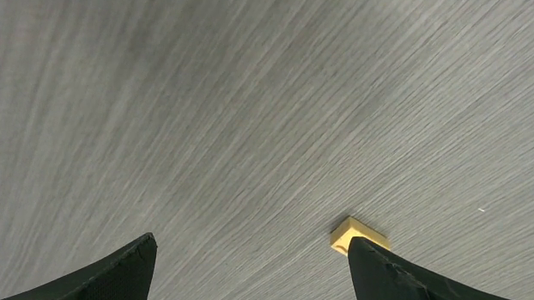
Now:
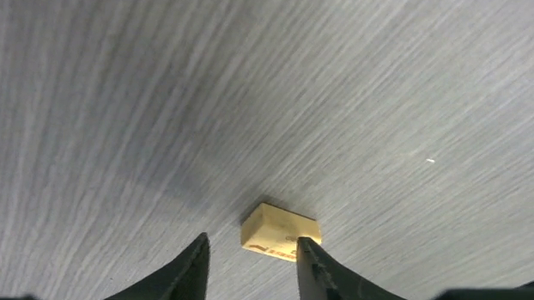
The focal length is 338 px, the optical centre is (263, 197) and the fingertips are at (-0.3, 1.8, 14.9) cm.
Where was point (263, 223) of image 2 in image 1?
[349, 229]
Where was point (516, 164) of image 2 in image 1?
out of view
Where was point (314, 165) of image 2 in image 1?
[397, 198]
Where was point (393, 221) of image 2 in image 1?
[450, 257]
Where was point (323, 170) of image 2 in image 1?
[402, 203]
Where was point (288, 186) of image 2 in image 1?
[376, 211]
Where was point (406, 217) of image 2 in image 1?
[460, 256]
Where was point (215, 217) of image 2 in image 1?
[318, 225]
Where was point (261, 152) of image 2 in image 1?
[364, 182]
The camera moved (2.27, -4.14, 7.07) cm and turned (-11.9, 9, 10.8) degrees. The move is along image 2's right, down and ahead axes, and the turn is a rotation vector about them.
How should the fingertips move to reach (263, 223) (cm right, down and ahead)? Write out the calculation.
In image 1: (349, 229)
Lens distortion: small
With the camera's turn undone = (349, 229) rotated by (11.9, -9, -10.8) degrees = (292, 147)
Disparity in y = 147 - 223 = -76 px
Pixels from centre = 147 - 197 = -50 px
Depth = (focal length * move down - pixels from centre * move ahead) / disparity = (338 * (-4.14) - (-50) * 7.07) / (-76) = (-1399.32 - (-353.5)) / (-76) = -1045.82 / (-76) = 13.8 cm
Right of the camera = (x - centre x) * depth / focal length = (263 - 263) * 13.8 / 338 = 0.0 cm
Down from the camera = (y - centre y) * depth / focal length = (223 - 197) * 13.8 / 338 = 1.1 cm
Offset = (right, down, depth) - fingertips = (0.0, 1.1, 13.8) - (-0.3, 1.8, 14.9) = (0.3, -0.7, -1.1) cm
Would closing now pinch that exact spot? maybe
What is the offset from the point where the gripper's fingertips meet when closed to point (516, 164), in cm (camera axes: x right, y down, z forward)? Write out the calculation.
In image 1: out of view, so can't triangulate
Depth ~ 14.7 cm
Right of the camera ~ 11.2 cm
Down from the camera ~ -1.4 cm
Offset = (right, down, depth) - fingertips = (11.2, -1.4, 14.7) - (-0.3, 1.8, 14.9) = (11.5, -3.2, -0.2) cm
Would closing now pinch that exact spot? no
